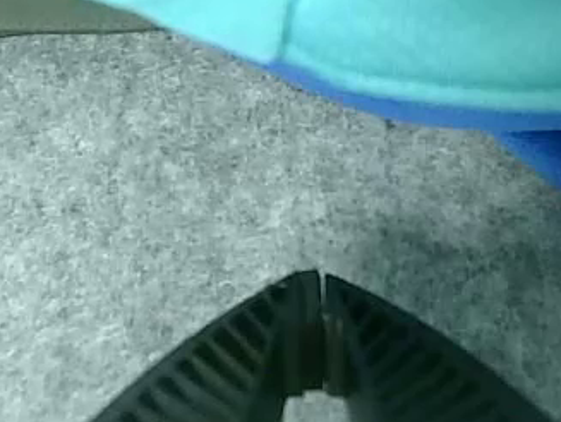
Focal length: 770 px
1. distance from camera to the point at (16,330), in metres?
0.169 metres
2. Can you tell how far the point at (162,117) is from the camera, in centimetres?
16.9 centimetres
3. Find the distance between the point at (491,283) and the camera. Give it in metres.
0.145 metres
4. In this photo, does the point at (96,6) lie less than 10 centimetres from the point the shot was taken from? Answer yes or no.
no
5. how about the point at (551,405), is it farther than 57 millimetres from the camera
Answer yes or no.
yes
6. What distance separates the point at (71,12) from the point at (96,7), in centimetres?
0.6 centimetres
